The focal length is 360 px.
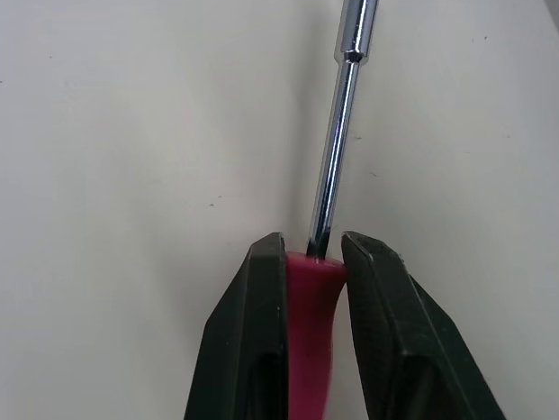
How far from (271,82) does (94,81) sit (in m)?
0.06

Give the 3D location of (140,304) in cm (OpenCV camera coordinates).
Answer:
(-4.1, 2.8, 10.5)

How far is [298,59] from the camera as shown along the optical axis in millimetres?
112

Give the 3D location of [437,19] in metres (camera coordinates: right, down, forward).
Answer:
(0.052, -0.062, 0.114)

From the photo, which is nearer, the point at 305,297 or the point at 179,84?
the point at 305,297

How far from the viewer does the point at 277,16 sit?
0.372ft

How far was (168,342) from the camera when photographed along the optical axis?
10.4cm

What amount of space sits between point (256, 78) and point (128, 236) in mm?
63

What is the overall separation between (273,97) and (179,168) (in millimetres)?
37

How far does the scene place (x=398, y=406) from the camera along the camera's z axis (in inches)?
2.43

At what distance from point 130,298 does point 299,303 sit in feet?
0.17

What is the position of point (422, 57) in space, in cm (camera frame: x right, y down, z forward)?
(4.6, -4.9, 11.2)

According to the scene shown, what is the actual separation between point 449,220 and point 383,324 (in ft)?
0.20

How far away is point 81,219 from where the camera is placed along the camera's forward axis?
0.11 m

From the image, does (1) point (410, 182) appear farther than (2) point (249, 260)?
Yes

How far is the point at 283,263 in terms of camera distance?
7.7 centimetres

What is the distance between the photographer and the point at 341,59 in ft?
0.31

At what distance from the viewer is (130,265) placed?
0.11m

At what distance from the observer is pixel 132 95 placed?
4.35 inches

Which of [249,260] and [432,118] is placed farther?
[432,118]
